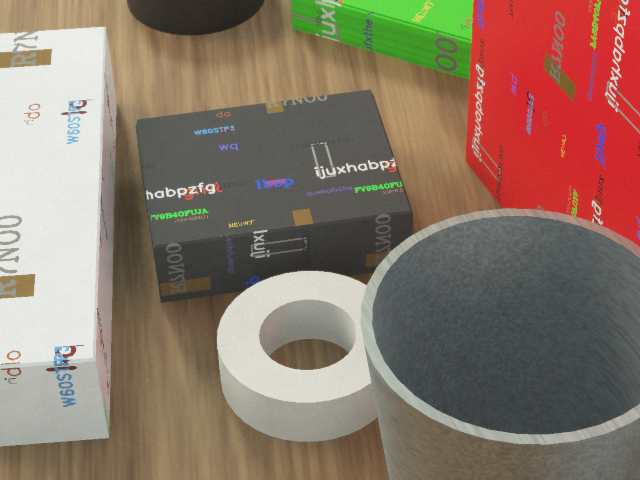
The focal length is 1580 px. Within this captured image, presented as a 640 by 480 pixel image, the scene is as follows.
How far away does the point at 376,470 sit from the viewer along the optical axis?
0.500 metres

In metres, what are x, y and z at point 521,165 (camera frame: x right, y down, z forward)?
(0.071, -0.026, 0.561)

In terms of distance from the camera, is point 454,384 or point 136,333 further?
point 136,333

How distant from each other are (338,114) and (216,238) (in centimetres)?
7.9

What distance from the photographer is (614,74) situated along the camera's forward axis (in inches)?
18.80

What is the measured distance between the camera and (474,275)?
0.443m

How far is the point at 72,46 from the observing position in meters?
0.607

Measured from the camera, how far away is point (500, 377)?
0.467 meters

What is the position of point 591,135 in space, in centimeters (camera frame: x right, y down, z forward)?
(8.6, -3.3, 50.3)

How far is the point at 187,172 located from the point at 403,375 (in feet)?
0.507

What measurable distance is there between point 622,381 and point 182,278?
0.173 metres

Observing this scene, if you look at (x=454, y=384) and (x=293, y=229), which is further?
(x=293, y=229)

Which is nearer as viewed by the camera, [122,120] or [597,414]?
[597,414]

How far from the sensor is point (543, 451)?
0.376 metres

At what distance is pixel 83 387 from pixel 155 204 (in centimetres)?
8.5

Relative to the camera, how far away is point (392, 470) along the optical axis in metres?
0.424

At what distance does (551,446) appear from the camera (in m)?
0.375

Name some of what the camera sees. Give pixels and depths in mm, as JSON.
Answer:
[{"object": "box", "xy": [270, 193], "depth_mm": 556}]
